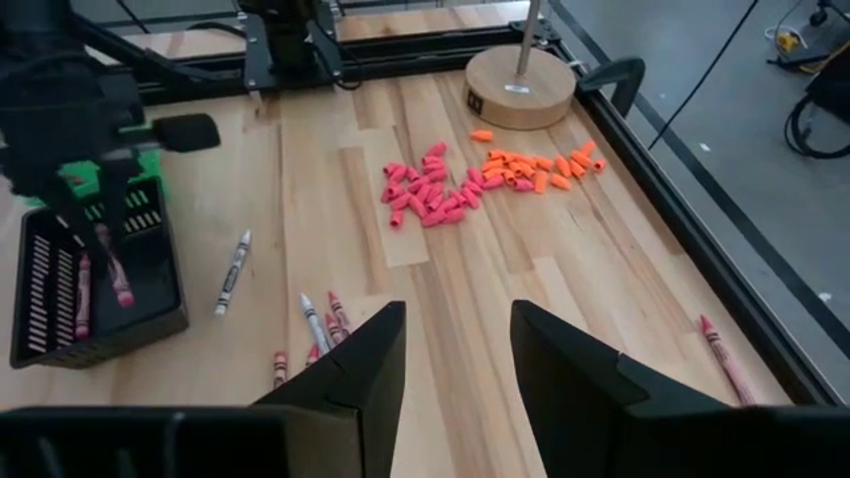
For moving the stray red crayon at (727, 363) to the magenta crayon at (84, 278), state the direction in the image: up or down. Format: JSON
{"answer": "up"}
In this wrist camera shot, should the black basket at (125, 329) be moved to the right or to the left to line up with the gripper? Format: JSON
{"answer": "right"}
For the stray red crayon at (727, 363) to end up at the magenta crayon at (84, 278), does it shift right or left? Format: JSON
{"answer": "left"}
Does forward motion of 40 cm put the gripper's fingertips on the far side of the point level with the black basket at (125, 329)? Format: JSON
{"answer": true}
